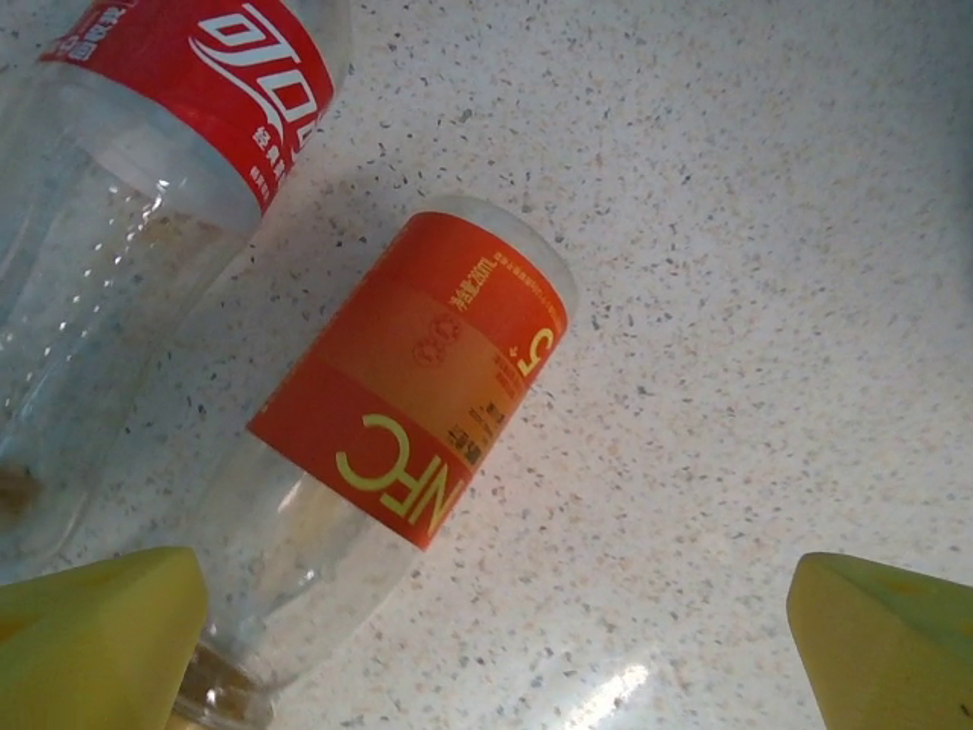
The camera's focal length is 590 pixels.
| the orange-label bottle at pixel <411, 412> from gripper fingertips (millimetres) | 56 |
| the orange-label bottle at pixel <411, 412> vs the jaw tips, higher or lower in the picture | higher |
